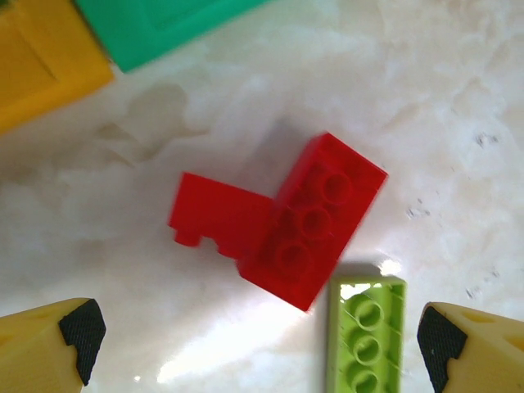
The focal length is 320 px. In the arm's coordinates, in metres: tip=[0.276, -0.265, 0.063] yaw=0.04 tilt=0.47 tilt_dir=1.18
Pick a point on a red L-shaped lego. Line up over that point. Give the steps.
Red L-shaped lego: at (278, 221)
Where the gripper would land: (235, 273)
Offset right in the picture ≈ 0.014 m
Offset up in the picture ≈ 0.024 m
Picture right, in the arm's axes = (cos(yaw), sin(yaw)) = (cos(0.04), sin(0.04)) = (0.999, 0.040)
Picture up, in the arm's axes = (-sin(yaw), cos(yaw)) = (-0.040, 0.999)
Move = offset right × picture right + offset up × picture up = 0.014 × (0.999, 0.040) + 0.024 × (-0.040, 0.999) = (0.013, 0.025) m
Target = tip + move = (0.276, -0.265) + (0.013, 0.025) = (0.289, -0.240) m
Distance to move = √(0.013² + 0.025²) = 0.028 m
Already lined up (within 0.02 m)? 0.028 ≥ 0.02, so no
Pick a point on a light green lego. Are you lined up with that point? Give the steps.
Light green lego: at (366, 336)
Where the gripper would land: (235, 273)
Offset right in the picture ≈ 0.056 m
Offset up in the picture ≈ -0.027 m
Picture right, in the arm's axes = (cos(yaw), sin(yaw)) = (cos(0.04), sin(0.04)) = (0.999, 0.040)
Picture up, in the arm's axes = (-sin(yaw), cos(yaw)) = (-0.040, 0.999)
Move = offset right × picture right + offset up × picture up = 0.056 × (0.999, 0.040) + (-0.027) × (-0.040, 0.999) = (0.057, -0.025) m
Target = tip + move = (0.276, -0.265) + (0.057, -0.025) = (0.333, -0.290) m
Distance to move = √(0.057² + (-0.025)²) = 0.062 m
Lined up (within 0.02 m)? 0.062 ≥ 0.02, so no
